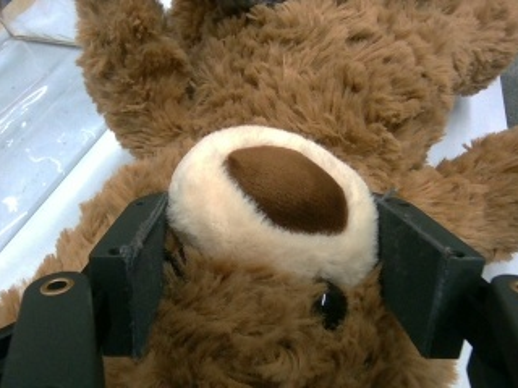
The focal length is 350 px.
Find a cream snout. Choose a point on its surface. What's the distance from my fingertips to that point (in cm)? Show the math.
Where the fingertips would meet: pixel (268, 214), depth ≈ 11.2 cm
Cream snout: pixel (235, 220), depth ≈ 9.3 cm
Forward = object depth - fingertip depth = 9.3 - 11.2 = -1.9 cm
Right of the fingertips ≈ -1.1 cm
Down from the fingertips ≈ 0.1 cm
Distance = √(forward² + right² + down²) = √((-1.9)² + (-1.1)² + 0.1²) = 2.2 cm
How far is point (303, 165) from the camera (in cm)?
10.6
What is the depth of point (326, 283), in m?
0.09
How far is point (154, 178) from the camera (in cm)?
13.3
